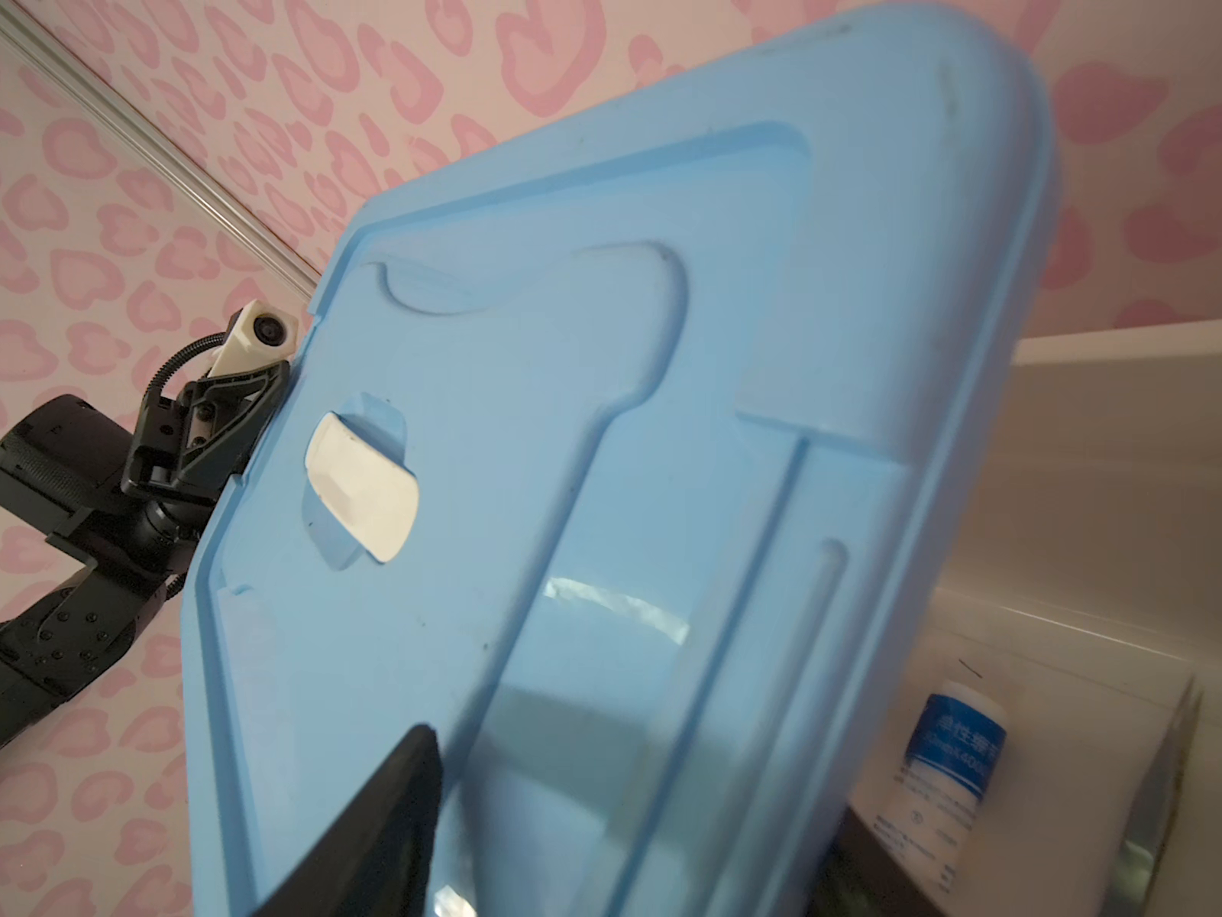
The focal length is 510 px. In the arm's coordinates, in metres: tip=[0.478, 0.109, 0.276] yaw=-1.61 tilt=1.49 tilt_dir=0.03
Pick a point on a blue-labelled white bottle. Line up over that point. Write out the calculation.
Blue-labelled white bottle: pixel (948, 763)
Spot straight below the gripper: (583, 753)
Error right in the image: about 0.024 m
Error up in the image: about 0.078 m
Image right, in the arm's axes = (cos(yaw), sin(yaw)) = (cos(-1.61), sin(-1.61)) = (-0.039, -0.999)
Image up, in the arm's axes = (-sin(yaw), cos(yaw)) = (0.999, -0.039)
Move = error right * image right + error up * image up = 0.024 * (-0.039, -0.999) + 0.078 * (0.999, -0.039) = (0.077, -0.027) m
Goal = tip + move = (0.478, 0.109) + (0.077, -0.027) = (0.555, 0.082) m
Length of the move = sqrt(0.077^2 + (-0.027)^2) = 0.082 m
Lined up before moving (within 0.02 m)? 0.082 >= 0.02, so no
